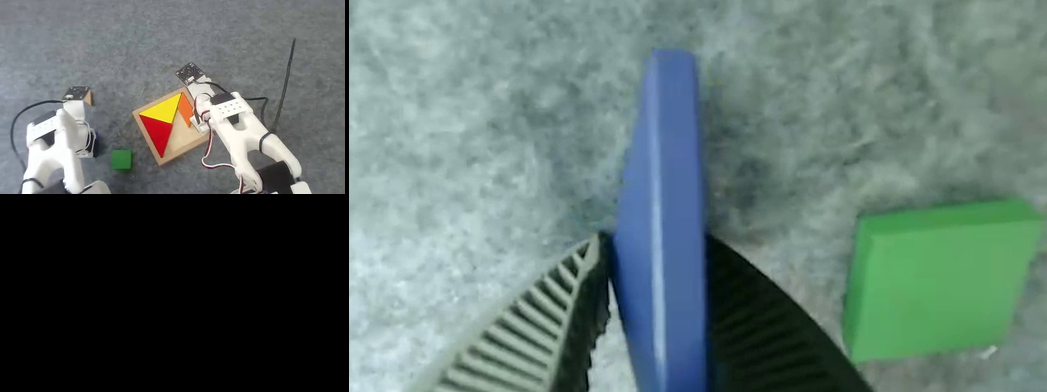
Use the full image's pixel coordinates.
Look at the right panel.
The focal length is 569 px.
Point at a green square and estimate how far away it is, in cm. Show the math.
Pixel: (941, 280)
Edge pixels: (848, 290), (1027, 270)
Apparent size = sqrt((1027 - 848)**2 + (290 - 270)**2) = 180 px
Actual size ~ 3.6 cm
Distance from the camera = focal length * actual size / apparent size = 569 * 3.6 / 180 = 11.4 cm
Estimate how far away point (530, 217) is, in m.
0.111
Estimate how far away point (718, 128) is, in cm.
10.4
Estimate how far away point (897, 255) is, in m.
0.115
